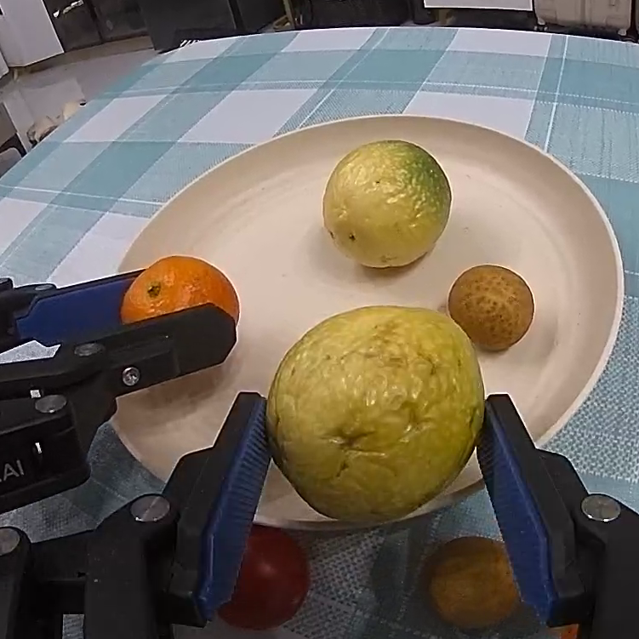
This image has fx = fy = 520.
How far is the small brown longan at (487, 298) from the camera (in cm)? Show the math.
Real size ≈ 3.1 cm
Endpoints: (465, 271), (521, 338)
Apparent size = √((521 − 465)² + (338 − 271)²) = 87 px
Distance from the camera = focal length × real size / apparent size = 520 × 3.1 / 87 = 18.5 cm
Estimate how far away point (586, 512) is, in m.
0.075
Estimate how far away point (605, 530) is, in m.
0.070
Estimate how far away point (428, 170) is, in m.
0.201
